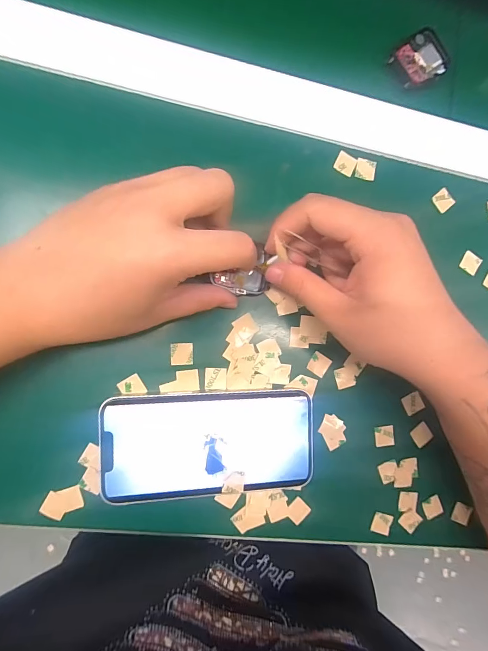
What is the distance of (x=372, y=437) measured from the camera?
0.266 meters

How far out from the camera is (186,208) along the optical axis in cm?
17.6

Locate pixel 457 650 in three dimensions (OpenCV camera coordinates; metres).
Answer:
(0.693, 1.057, 1.111)

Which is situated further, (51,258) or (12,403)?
(12,403)

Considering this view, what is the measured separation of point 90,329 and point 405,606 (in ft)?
4.689

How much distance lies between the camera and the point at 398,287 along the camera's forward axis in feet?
0.599

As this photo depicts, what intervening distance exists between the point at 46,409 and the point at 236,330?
0.137m

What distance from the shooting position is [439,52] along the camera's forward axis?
0.906 ft

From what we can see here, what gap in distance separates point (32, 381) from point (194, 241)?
5.68 inches

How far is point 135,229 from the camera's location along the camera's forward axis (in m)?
0.164

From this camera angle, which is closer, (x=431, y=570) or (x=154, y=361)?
(x=154, y=361)

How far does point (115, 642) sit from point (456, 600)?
4.386ft

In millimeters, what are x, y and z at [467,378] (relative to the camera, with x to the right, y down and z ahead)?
(124, 30, 193)

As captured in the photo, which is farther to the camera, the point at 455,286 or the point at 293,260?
the point at 455,286

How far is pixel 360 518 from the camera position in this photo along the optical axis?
265mm

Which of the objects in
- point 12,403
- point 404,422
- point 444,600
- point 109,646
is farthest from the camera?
point 444,600

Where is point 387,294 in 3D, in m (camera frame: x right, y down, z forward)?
(0.077, -0.016, 0.185)

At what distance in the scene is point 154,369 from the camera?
9.34 inches

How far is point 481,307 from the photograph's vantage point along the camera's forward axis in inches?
11.20

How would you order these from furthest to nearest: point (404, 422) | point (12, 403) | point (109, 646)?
1. point (404, 422)
2. point (12, 403)
3. point (109, 646)

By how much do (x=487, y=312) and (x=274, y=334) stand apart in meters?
0.181

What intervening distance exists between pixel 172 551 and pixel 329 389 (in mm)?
156

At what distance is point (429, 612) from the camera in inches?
42.86
